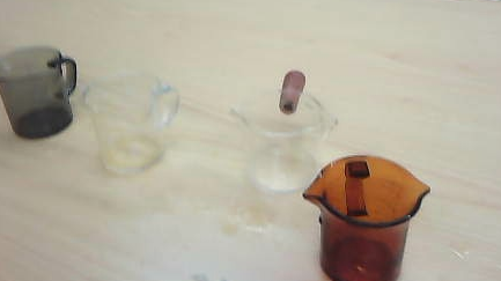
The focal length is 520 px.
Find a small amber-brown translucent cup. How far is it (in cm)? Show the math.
Location: (367, 198)
Edges: (334, 280), (379, 157)
Apparent size = sqrt((379 - 334)^2 + (280 - 157)^2) = 131 px
Actual size: about 7.7 cm
Depth = focal length * actual size / apparent size = 520 * 7.7 / 131 = 30.6 cm
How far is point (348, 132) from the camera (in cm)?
44.3
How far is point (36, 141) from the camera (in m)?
0.45
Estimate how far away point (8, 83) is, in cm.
42.4
